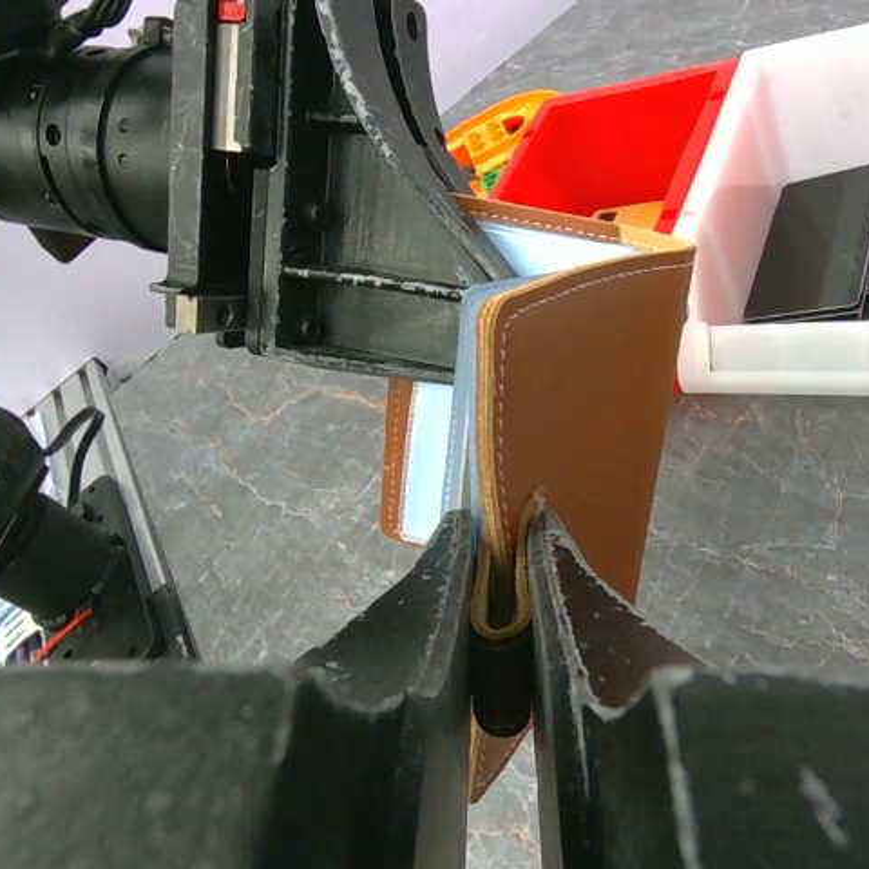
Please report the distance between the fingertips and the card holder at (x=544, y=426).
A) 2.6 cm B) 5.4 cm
A) 2.6 cm

